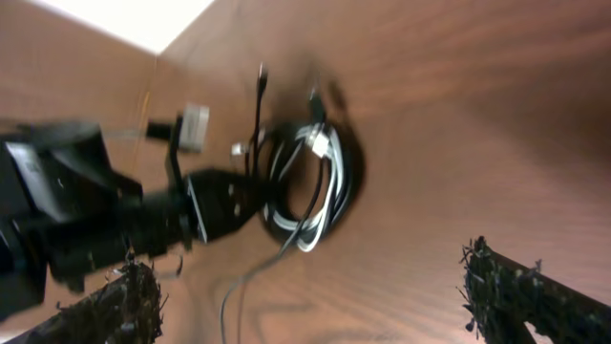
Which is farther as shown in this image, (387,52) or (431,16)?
(387,52)

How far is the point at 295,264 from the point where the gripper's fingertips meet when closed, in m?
0.226

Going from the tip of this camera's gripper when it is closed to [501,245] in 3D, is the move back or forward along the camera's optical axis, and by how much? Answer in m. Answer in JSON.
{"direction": "forward", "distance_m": 0.090}

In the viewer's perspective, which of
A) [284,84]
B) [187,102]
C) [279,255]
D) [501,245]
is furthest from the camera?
[187,102]

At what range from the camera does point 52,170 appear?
20.1cm

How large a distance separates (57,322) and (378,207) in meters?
0.221

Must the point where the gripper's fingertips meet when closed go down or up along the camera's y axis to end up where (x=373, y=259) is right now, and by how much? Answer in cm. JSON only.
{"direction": "down", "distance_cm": 3.6}

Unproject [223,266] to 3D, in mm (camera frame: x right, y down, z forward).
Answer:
(-105, 127, 412)

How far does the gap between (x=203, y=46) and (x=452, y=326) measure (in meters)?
0.627

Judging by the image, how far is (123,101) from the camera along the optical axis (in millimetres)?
911

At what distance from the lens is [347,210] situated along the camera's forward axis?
0.911 feet

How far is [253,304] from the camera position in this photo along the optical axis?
0.351m

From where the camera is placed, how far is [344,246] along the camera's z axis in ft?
0.893

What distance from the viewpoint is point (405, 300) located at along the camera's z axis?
223mm

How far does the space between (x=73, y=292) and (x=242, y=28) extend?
0.433 m

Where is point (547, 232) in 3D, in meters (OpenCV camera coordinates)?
(0.136, 0.034, 0.170)

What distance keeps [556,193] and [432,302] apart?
10.0cm

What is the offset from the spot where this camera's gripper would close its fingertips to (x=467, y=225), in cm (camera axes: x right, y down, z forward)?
(10.8, 0.1, 10.7)

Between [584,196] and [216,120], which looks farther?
[216,120]

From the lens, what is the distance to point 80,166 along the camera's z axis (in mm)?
211

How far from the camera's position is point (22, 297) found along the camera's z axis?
0.682 feet

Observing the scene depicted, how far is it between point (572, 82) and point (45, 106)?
1.036 metres

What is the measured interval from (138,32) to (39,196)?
2.548 feet

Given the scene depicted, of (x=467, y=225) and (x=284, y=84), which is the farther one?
(x=284, y=84)

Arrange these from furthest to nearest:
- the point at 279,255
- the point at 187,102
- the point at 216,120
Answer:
1. the point at 187,102
2. the point at 216,120
3. the point at 279,255

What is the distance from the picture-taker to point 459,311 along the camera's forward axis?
0.641ft

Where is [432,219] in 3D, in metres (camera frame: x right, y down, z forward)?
(0.092, 0.035, 0.219)
